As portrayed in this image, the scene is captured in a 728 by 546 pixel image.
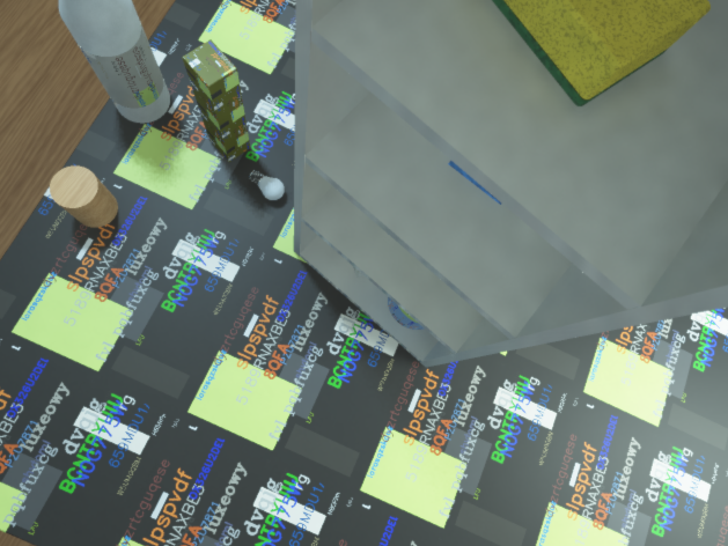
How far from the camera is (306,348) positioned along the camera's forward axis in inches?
27.36

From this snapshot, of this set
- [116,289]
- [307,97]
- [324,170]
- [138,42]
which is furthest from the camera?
[116,289]

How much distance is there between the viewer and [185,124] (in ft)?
2.444

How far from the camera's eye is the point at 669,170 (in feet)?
0.926

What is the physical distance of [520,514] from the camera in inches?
26.91

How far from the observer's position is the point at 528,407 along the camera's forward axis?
718 millimetres

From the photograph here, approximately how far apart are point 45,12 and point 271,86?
45.65 inches

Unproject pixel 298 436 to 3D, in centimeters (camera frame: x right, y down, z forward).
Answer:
(-8.6, 21.3, 66.8)

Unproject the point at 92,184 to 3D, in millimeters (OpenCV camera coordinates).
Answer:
(-335, -109, 631)

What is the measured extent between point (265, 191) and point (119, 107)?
230 mm

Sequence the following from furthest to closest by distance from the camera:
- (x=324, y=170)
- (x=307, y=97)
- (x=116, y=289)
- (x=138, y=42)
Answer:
(x=116, y=289)
(x=138, y=42)
(x=324, y=170)
(x=307, y=97)

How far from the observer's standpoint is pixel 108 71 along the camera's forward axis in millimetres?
618

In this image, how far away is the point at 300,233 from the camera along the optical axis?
61.9cm

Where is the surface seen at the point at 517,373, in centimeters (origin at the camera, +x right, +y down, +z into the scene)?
(21.8, 14.2, 72.7)

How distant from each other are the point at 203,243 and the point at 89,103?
3.335ft

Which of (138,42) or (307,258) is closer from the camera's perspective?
(138,42)

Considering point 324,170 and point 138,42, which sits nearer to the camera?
point 324,170

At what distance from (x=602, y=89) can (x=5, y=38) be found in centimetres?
173.8

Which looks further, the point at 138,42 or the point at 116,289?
the point at 116,289

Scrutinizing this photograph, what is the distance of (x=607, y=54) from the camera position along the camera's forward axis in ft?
0.818

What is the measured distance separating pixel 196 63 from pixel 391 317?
1.297 feet

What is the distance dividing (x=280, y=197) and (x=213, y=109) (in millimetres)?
159

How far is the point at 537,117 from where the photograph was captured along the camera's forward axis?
0.278m
